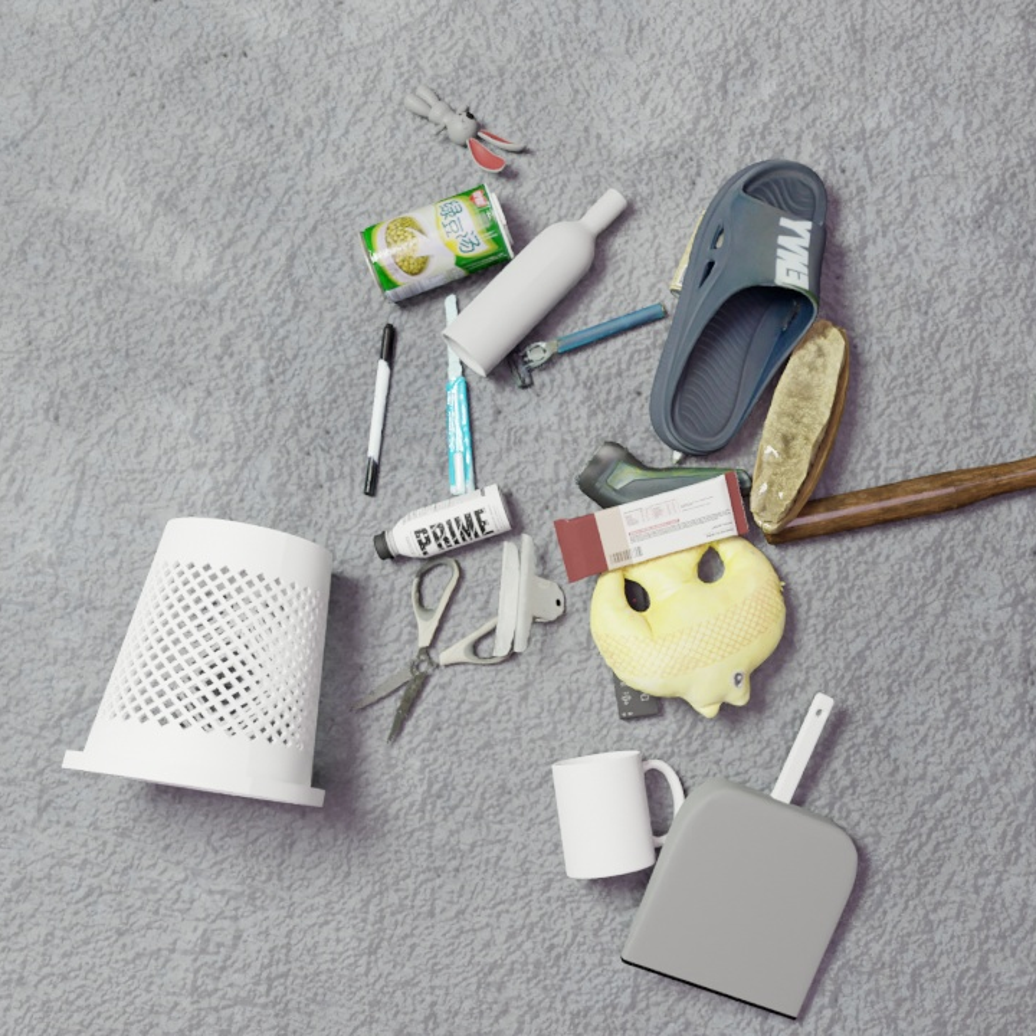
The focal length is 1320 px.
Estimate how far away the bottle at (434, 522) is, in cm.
112.1
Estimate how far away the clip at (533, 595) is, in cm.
111.8
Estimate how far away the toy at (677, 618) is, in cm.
110.2
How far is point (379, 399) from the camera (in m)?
1.139
